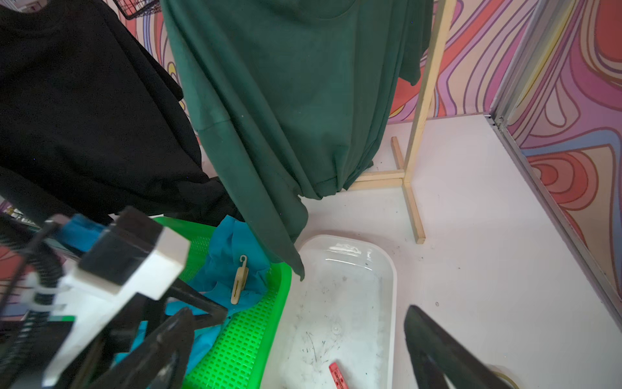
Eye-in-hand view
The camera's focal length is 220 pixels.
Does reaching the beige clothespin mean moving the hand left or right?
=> left
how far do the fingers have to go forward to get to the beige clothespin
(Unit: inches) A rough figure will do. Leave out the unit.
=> 8
